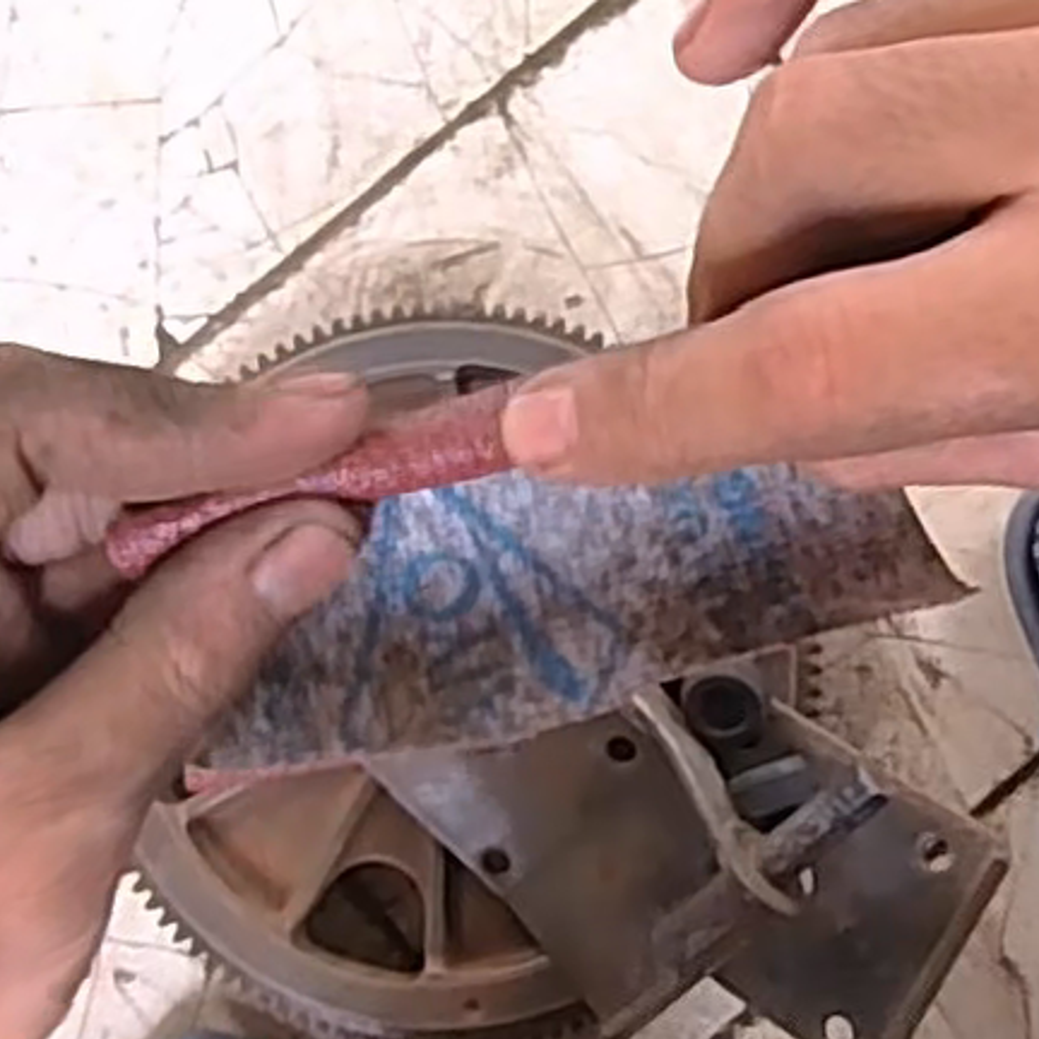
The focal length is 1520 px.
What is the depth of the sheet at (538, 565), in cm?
19.8
